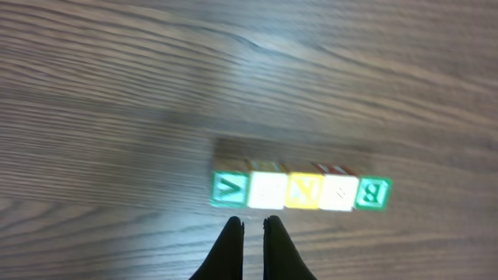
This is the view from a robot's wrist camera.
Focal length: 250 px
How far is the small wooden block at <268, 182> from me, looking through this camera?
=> 199 mm
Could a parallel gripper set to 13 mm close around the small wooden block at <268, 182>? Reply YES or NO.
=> NO
